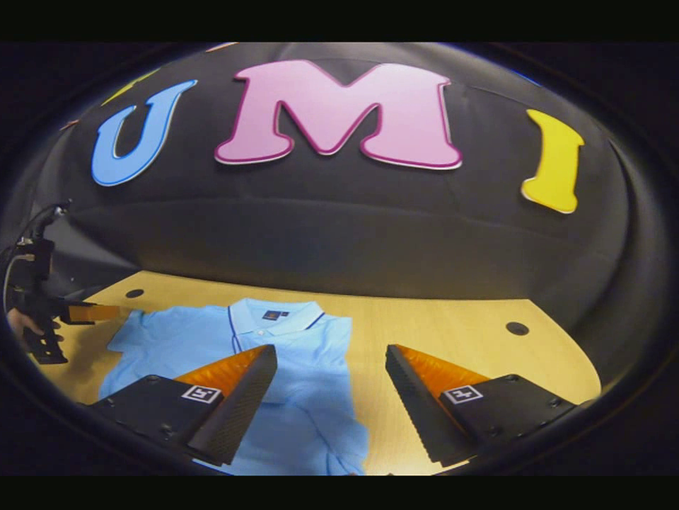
range to the spot at (440,139) (centimeters): 24
the shirt near (295,397) to the spot at (329,180) dist (centimeters): 33
depth reading for the spot at (329,180) (centimeters): 30
the shirt near (295,397) depth estimate (centimeters): 19
which nearer the spot at (281,331) or the spot at (407,296): spot at (281,331)
